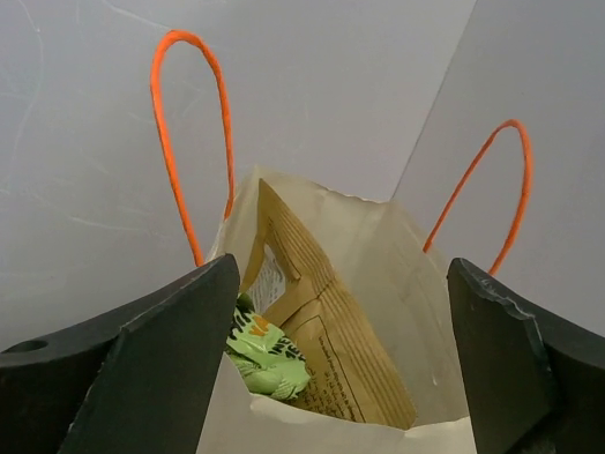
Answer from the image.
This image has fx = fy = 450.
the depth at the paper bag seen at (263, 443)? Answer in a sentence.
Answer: In this image, the depth of the paper bag seen at (263, 443) is roughly 6.0 inches.
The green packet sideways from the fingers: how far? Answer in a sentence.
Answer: Lining my fingers up with the green packet takes a sideways move of 1.3 inches left.
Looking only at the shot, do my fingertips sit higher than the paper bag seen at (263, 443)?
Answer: Yes.
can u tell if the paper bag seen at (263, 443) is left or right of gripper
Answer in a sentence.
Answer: With respect to the fingers, the paper bag seen at (263, 443) is located on the left.
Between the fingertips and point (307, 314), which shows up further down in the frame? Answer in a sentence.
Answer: Point (307, 314) is further down in the frame.
